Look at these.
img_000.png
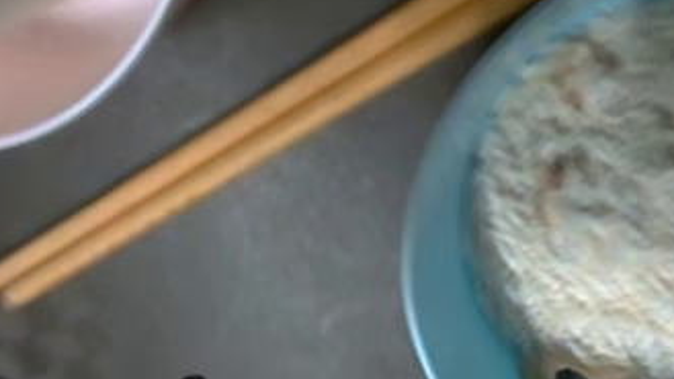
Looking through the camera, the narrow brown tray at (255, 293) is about 188 millimetres away.
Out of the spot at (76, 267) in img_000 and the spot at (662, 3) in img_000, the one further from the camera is the spot at (76, 267) in img_000.
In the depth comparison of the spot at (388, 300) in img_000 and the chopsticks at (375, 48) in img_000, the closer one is the chopsticks at (375, 48) in img_000.
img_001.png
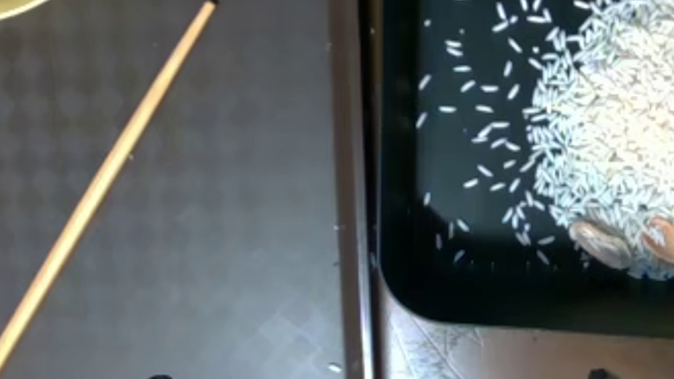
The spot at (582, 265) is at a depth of 267 millimetres.
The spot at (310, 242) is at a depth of 289 millimetres.
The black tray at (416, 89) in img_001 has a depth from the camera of 267 millimetres.
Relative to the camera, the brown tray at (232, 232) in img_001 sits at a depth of 295 millimetres.
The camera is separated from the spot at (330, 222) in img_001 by 285 millimetres.
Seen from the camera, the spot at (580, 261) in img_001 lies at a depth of 267 millimetres.
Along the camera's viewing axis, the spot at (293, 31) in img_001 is 272 millimetres out.
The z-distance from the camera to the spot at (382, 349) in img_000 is 185 millimetres.
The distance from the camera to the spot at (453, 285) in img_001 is 271 millimetres.
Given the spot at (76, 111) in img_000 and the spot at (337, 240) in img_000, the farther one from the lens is the spot at (337, 240) in img_000.
